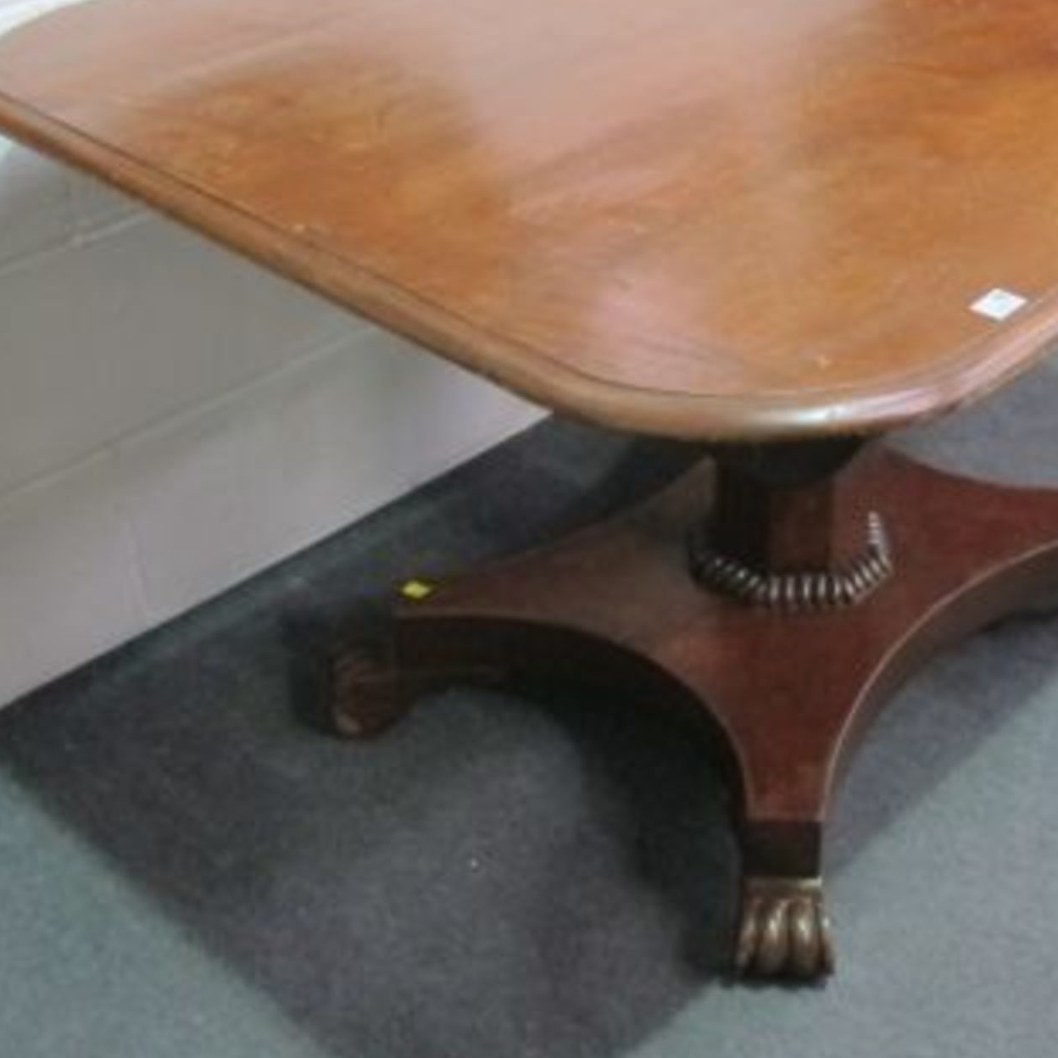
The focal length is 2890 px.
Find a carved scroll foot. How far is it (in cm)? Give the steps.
Position in the image: (368, 693)
Endpoints: (329, 698), (428, 685)
Span in the image = √((428 − 329)² + (698 − 685)²) = 100 px
True span ≈ 11.5 cm
Depth = focal length × true span ÷ span in the image = 2890 × 11.5 ÷ 100 = 332.4 cm
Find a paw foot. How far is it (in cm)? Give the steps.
Position in the image: (783, 931)
Endpoints: (762, 876), (804, 982)
Span in the image = √((804 − 762)² + (982 − 876)²) = 114 px
True span ≈ 11.9 cm
Depth = focal length × true span ÷ span in the image = 2890 × 11.9 ÷ 114 = 301.7 cm
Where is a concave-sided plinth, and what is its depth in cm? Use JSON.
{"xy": [776, 625], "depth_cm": 327.5}
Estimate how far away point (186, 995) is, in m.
3.021
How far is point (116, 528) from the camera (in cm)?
339.5
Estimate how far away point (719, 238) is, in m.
2.553
